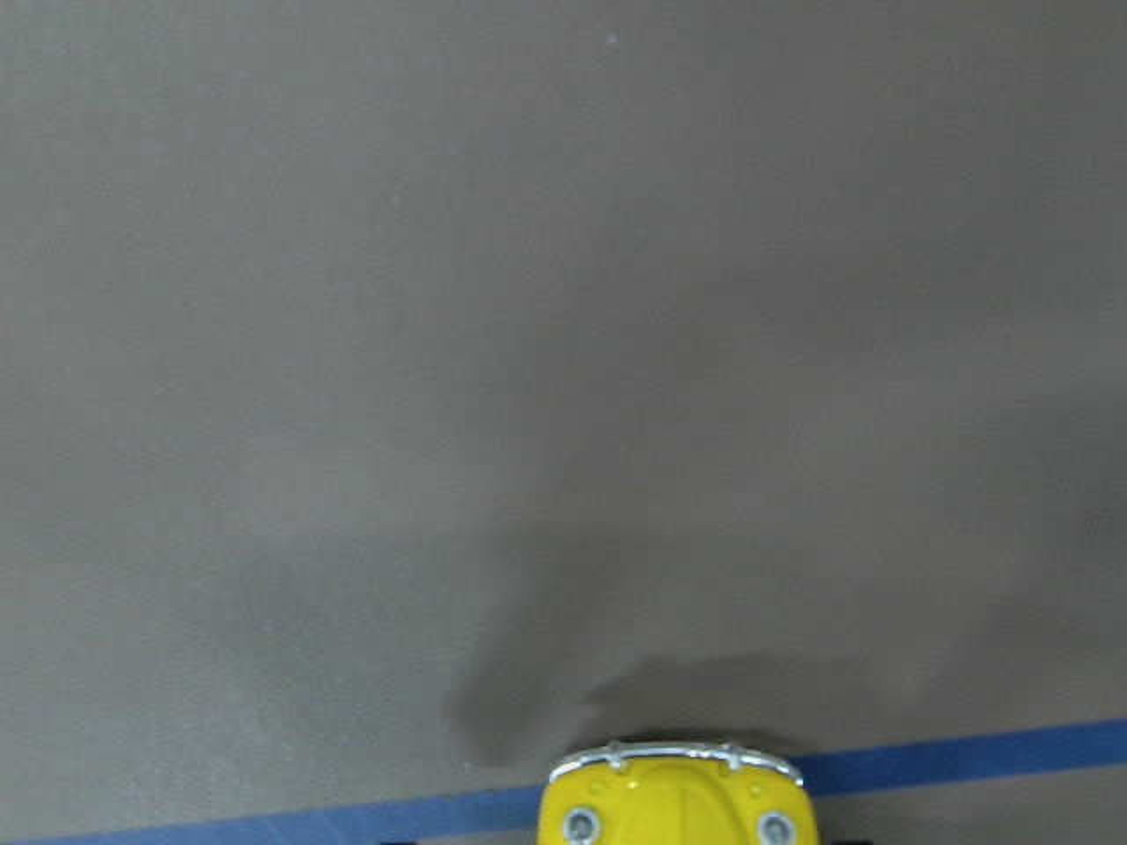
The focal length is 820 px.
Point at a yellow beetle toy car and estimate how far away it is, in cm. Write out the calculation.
Pixel: (620, 793)
Edge pixels: (545, 793), (805, 793)
Apparent size = 805 - 545 = 260 px
Physical size ≈ 4.3 cm
Distance from the camera = focal length * physical size / apparent size = 820 * 4.3 / 260 = 13.6 cm
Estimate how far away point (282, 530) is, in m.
0.146
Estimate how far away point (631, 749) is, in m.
0.141
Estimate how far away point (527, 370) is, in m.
0.132
